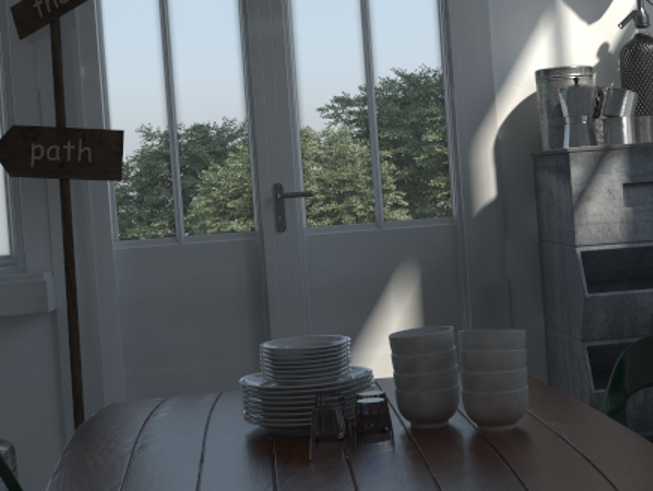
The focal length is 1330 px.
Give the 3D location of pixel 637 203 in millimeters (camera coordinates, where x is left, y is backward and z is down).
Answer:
(-987, -4180, -133)

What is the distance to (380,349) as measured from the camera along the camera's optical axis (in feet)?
15.9

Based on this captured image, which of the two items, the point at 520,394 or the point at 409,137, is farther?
the point at 409,137

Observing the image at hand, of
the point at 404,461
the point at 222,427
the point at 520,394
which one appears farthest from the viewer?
the point at 222,427

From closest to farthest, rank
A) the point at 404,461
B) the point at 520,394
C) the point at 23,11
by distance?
1. the point at 404,461
2. the point at 520,394
3. the point at 23,11

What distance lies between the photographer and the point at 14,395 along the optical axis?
477cm

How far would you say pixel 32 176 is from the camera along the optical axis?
4517mm

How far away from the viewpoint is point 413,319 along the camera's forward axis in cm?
485

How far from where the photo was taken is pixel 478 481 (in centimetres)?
234

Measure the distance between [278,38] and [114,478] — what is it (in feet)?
7.98

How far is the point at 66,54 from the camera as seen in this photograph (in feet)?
15.5

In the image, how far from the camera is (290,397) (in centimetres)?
285

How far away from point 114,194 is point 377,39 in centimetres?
110

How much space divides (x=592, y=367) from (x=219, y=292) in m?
1.36

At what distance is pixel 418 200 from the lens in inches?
191

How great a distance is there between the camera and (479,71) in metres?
4.76

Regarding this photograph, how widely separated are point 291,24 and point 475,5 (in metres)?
0.66

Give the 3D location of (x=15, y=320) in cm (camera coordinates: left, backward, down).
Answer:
(109, -476, 26)

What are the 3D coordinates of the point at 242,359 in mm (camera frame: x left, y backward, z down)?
(301, -4836, 410)

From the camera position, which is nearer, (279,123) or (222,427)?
(222,427)

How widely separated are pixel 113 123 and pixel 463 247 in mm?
1334

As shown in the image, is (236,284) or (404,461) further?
(236,284)

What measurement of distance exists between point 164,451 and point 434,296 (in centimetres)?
215
